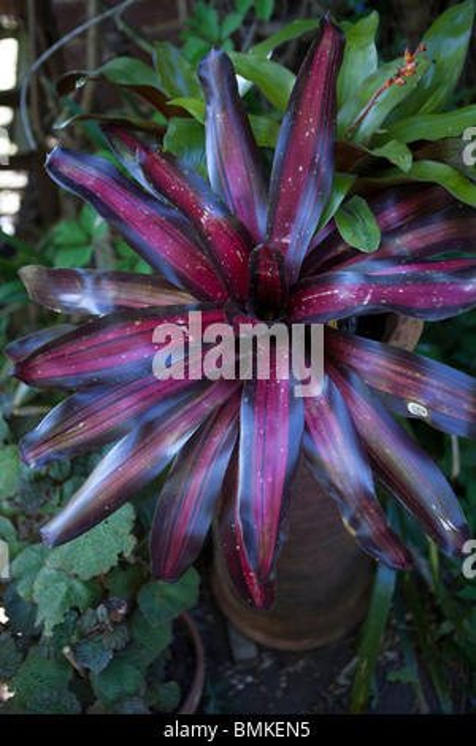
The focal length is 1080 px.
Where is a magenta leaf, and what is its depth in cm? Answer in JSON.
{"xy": [305, 151], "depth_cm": 97.9}
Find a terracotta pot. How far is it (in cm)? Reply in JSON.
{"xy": [313, 562], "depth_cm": 128.3}
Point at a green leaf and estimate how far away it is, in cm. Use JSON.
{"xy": [372, 637], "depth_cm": 125.1}
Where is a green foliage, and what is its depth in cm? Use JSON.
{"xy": [357, 224], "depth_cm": 98.9}
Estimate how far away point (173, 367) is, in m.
0.967
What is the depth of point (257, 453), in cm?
91.9
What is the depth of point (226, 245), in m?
0.979
